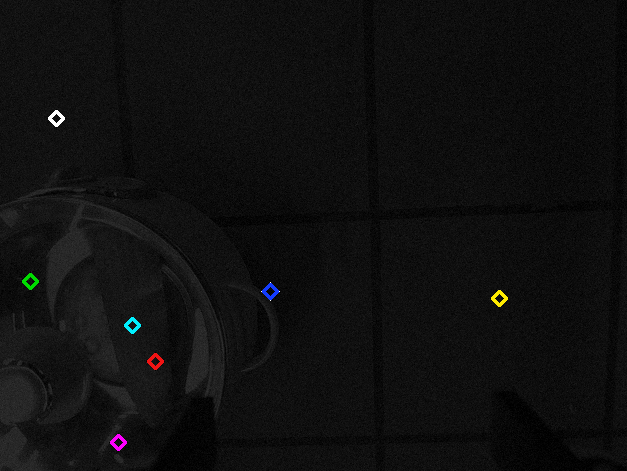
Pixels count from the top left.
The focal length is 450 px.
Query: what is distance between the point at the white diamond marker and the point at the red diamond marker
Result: 262mm.
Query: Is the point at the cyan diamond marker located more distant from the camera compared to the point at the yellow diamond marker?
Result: No.
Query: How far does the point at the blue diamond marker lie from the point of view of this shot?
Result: 462mm.
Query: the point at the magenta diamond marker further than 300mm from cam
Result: Yes.
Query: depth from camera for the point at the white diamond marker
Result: 448mm.
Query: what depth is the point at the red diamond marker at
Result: 387mm.
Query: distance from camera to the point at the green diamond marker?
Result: 416mm.
